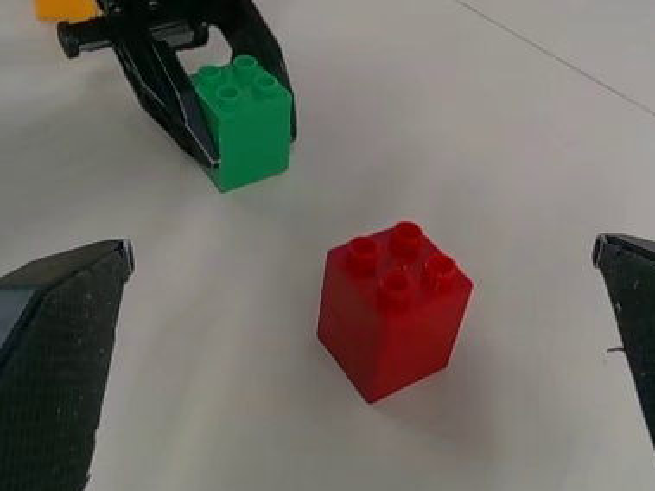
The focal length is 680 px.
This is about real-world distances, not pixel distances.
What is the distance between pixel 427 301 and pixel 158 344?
0.083m

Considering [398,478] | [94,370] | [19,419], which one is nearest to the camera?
[19,419]

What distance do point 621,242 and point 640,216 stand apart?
201 millimetres

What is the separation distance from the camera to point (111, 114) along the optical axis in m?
0.302

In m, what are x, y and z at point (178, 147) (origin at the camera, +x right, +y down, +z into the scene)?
(-0.063, -0.042, 0.289)

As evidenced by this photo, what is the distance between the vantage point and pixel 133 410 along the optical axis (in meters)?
0.193

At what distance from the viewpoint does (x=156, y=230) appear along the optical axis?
249 mm

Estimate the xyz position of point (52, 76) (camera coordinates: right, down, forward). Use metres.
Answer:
(-0.131, -0.081, 0.322)

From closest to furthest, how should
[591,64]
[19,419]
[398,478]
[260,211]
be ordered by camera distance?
1. [19,419]
2. [398,478]
3. [260,211]
4. [591,64]

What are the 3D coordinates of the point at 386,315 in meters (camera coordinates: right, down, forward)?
(0.016, 0.018, 0.182)

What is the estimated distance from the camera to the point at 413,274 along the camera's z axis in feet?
0.637

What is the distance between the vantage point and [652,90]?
1.201ft

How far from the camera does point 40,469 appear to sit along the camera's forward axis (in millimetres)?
72

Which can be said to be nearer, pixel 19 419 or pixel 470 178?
pixel 19 419

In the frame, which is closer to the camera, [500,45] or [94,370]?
[94,370]

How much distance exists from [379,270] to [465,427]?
5.1cm

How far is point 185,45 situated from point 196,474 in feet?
0.627

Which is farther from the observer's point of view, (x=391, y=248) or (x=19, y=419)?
(x=391, y=248)

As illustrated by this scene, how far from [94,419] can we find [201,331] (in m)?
0.127

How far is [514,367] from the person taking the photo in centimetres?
21.3

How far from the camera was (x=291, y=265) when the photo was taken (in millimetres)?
241

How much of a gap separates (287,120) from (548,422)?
5.70 inches

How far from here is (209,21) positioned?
11.80 inches
